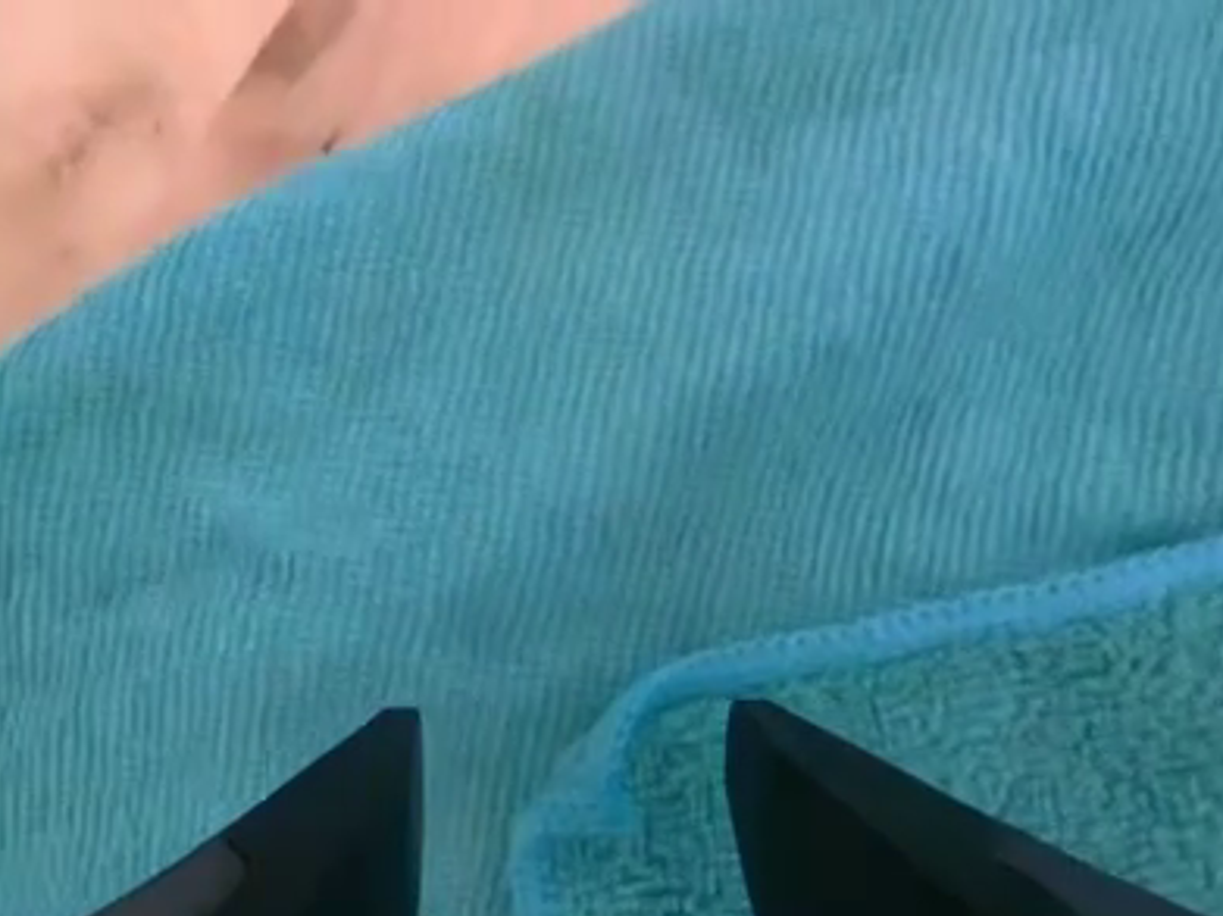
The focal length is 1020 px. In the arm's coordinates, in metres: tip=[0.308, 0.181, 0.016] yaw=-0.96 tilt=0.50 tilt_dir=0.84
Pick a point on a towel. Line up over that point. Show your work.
Towel: at (864, 307)
Where the gripper would land: (574, 744)
Error right in the image ≈ 0.037 m
Error up in the image ≈ 0.055 m
Image right, in the arm's axes = (cos(yaw), sin(yaw)) = (cos(-0.96), sin(-0.96)) = (0.574, -0.819)
Image up, in the arm's axes = (-sin(yaw), cos(yaw)) = (0.819, 0.574)
Move = error right × image right + error up × image up = 0.037 × (0.574, -0.819) + 0.055 × (0.819, 0.574) = (0.066, 0.001) m
Target = tip + move = (0.308, 0.181) + (0.066, 0.001) = (0.374, 0.182) m
Length of the move = √(0.066² + 0.001²) = 0.066 m
Lined up before the move (within 0.02 m)? 0.066 ≥ 0.02, so no
